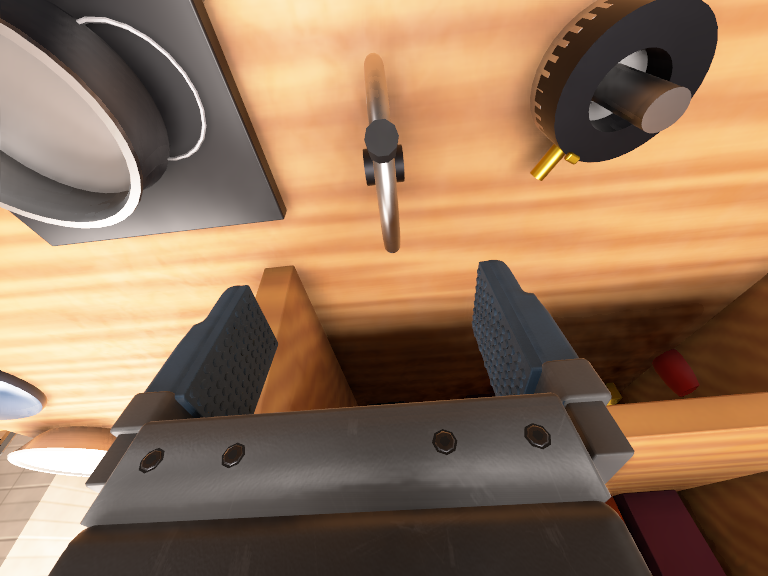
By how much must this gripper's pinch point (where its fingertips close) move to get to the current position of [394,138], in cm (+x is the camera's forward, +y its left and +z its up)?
(0.3, -1.2, 7.7)

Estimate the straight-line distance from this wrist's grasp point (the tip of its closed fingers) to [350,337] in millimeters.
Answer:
395

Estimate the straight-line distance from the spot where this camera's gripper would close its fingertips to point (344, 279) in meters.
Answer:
0.279

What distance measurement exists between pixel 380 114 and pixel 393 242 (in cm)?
7.3

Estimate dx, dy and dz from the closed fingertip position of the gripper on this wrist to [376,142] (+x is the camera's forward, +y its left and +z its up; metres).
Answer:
(0.003, -0.004, 0.075)

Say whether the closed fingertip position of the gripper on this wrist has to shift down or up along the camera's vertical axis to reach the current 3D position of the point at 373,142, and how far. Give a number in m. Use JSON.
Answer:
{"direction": "up", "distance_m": 0.075}

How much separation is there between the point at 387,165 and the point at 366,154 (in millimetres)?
57

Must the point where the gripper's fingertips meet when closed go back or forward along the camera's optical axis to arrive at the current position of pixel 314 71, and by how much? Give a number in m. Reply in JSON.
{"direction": "forward", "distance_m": 0.099}

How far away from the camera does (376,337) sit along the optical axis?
0.518 m

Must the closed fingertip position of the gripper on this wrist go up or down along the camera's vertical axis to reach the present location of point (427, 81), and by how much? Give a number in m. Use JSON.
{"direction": "up", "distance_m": 0.177}

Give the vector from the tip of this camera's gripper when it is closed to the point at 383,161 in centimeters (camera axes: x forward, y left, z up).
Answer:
(2.0, -0.7, 7.4)

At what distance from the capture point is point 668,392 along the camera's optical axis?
0.629 meters

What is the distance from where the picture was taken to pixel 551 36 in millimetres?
221

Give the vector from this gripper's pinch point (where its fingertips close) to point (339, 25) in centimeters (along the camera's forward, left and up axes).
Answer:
(7.9, 2.5, 19.8)

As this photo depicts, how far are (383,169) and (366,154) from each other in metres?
0.057

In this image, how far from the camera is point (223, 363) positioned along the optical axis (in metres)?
0.101

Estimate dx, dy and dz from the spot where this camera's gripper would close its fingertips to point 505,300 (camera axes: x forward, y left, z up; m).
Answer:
(-0.034, -0.048, 0.004)

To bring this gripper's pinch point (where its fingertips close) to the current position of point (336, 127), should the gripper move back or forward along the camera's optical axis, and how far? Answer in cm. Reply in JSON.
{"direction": "forward", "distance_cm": 12.9}

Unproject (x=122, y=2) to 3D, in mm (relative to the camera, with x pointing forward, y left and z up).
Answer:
(184, 165, 180)

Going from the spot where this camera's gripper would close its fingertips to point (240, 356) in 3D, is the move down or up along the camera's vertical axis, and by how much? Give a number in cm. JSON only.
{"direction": "down", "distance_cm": 1.8}
